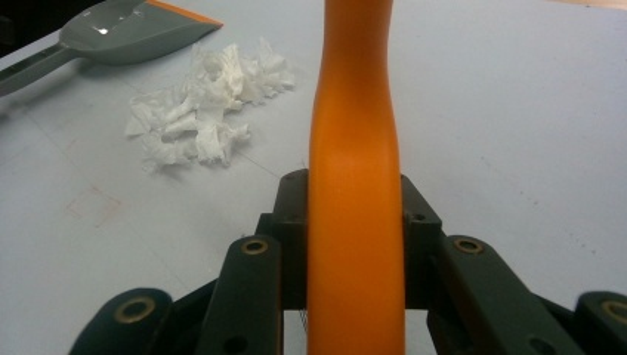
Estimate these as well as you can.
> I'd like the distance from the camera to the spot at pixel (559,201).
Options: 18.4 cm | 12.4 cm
18.4 cm
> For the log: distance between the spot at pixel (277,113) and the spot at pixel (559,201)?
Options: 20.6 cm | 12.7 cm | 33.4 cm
20.6 cm
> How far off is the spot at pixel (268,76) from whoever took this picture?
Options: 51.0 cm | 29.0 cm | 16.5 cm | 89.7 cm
29.0 cm
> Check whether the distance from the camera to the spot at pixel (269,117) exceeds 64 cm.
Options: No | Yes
No
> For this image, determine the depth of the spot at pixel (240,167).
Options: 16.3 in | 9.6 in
9.6 in
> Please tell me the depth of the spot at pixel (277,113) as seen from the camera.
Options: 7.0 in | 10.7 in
10.7 in
